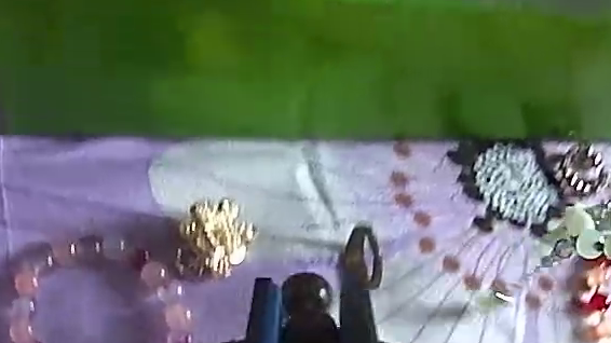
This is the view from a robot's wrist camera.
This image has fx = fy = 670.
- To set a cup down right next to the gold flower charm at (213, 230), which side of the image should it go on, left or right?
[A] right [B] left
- B
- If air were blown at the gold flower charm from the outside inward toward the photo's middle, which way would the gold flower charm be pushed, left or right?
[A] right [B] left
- A
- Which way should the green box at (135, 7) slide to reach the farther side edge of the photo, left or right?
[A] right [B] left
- A
